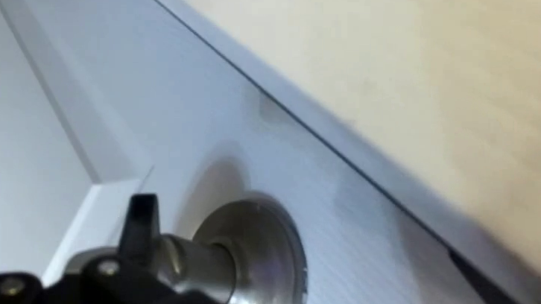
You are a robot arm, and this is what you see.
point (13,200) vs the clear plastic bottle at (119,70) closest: Not visible
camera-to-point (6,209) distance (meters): 0.42
